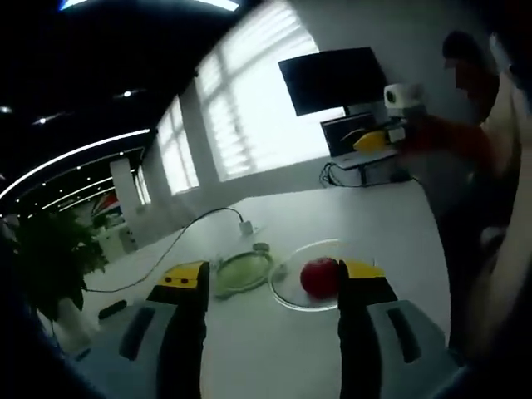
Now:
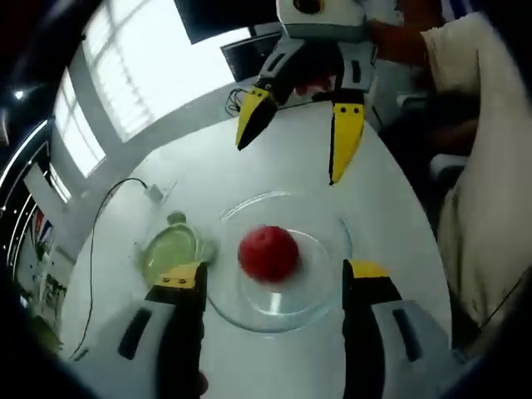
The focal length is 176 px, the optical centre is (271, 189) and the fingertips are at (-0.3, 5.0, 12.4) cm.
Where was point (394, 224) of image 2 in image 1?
[418, 272]
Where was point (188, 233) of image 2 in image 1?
[267, 258]
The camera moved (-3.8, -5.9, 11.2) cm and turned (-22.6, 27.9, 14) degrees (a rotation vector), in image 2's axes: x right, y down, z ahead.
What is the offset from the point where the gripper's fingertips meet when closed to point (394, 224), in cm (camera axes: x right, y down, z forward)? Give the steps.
Match in image 1: (418, 272)
Lens distortion: too large to triangulate
Depth by eye ~ 19.7 cm
Right of the camera ~ 17.0 cm
Down from the camera ~ 4.7 cm
From the fingertips = (right, down, depth) - fingertips = (17.0, 4.7, 19.7) - (-0.3, 5.0, 12.4) = (17.3, -0.3, 7.3) cm
Is that point where the fingertips would close? no
